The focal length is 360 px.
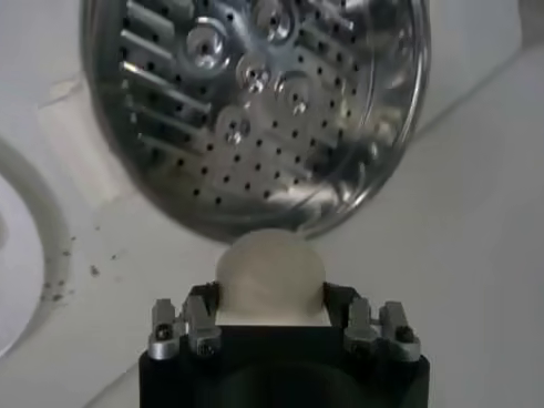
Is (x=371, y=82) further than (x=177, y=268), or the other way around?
(x=177, y=268)

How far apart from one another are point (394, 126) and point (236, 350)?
28.2 centimetres

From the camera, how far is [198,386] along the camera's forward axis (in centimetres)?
12.6

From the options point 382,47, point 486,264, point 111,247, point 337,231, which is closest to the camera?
point 382,47

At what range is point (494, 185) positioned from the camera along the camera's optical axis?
0.65 metres

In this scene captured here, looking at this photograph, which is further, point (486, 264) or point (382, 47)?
point (486, 264)

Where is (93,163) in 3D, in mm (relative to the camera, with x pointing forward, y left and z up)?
(433, 219, 50)

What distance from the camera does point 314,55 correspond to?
14.61 inches

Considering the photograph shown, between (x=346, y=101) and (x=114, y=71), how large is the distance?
23.4 cm

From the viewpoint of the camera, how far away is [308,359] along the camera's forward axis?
14.2 cm

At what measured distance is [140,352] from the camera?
1.715ft

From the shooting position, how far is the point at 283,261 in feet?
0.73

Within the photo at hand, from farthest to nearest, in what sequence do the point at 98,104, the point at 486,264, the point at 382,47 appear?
the point at 486,264
the point at 382,47
the point at 98,104

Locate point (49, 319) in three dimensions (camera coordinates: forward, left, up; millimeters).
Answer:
(456, 291, -151)

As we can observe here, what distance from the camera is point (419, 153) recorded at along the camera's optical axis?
0.64m

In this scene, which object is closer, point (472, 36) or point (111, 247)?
point (111, 247)

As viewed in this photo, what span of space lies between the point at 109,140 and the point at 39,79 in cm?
16.5

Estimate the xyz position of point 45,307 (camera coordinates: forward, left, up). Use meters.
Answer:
(0.450, 0.291, -0.133)

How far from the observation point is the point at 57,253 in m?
0.44

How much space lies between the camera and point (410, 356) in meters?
0.15

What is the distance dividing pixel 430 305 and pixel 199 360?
2.032 ft

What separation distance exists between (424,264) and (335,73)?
41.1cm

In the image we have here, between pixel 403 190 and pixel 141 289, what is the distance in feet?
1.44
